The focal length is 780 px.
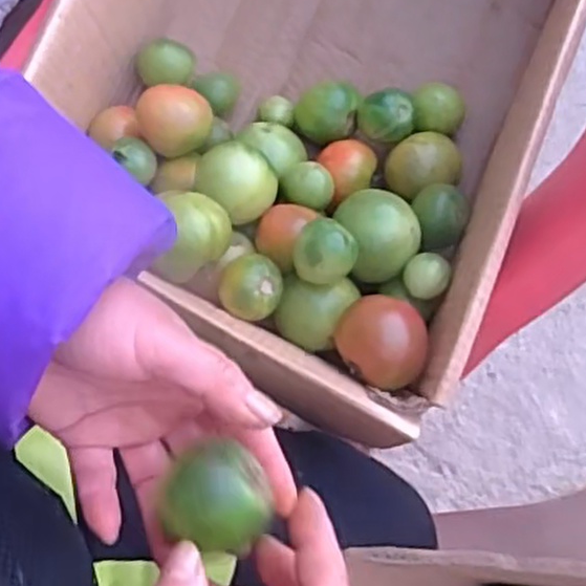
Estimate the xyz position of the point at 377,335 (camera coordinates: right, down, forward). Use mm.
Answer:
(48, 24, 465)

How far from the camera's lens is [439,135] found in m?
0.562

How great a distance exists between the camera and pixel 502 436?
102.7 cm

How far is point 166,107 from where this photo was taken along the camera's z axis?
532 millimetres

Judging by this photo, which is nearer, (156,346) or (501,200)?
(156,346)

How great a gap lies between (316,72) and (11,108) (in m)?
0.354

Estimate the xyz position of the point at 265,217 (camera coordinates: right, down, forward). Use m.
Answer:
(-0.019, -0.051, 0.520)

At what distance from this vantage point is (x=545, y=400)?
106.1cm

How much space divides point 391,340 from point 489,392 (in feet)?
2.076

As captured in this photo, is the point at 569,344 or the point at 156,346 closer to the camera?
the point at 156,346

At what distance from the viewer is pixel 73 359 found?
0.302m

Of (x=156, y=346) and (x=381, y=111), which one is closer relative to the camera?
(x=156, y=346)

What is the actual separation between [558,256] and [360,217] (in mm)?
124

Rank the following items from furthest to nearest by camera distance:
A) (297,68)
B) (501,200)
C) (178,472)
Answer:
(297,68) → (501,200) → (178,472)

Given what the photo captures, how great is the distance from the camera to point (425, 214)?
1.760 ft

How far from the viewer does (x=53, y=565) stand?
0.366m

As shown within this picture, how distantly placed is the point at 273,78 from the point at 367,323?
245 mm

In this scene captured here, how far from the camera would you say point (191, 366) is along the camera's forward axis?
0.297 meters

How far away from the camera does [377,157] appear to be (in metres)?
0.574

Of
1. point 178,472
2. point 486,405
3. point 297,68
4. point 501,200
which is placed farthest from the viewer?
point 486,405

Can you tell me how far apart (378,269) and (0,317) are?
0.274 m

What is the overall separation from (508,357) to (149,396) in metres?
0.839

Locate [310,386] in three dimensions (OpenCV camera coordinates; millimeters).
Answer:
(9, 52, 451)
